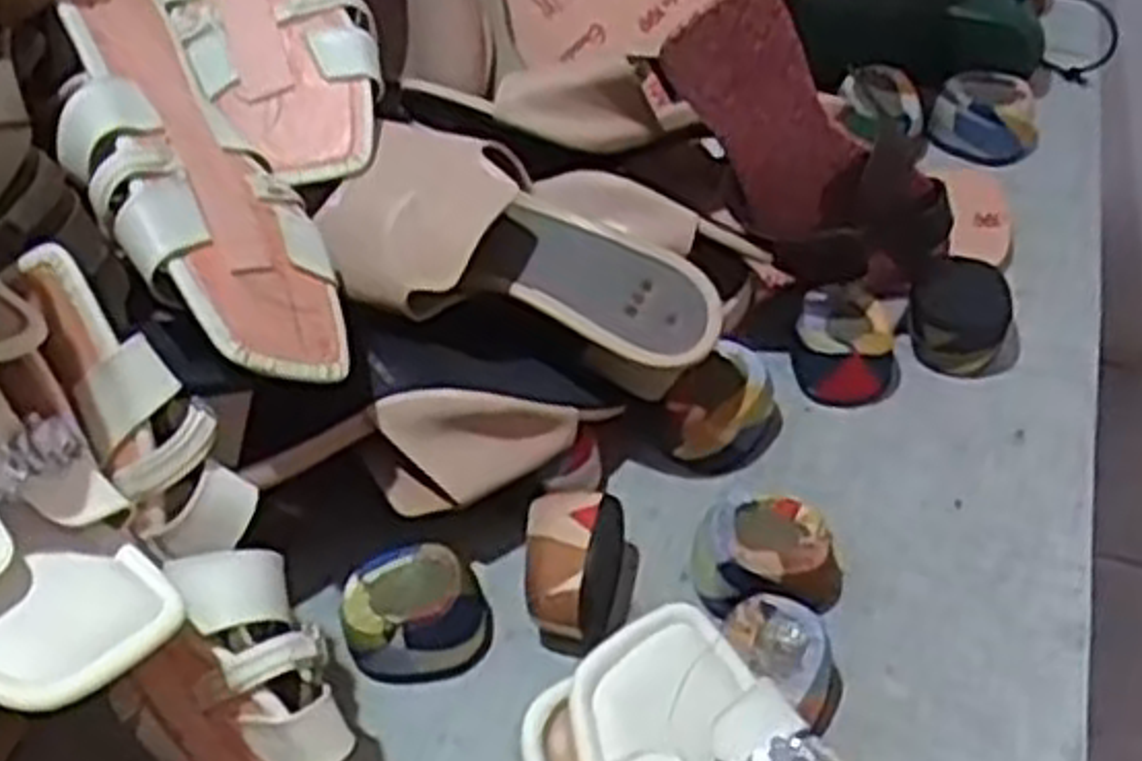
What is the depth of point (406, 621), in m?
0.53
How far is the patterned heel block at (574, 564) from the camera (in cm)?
56.1
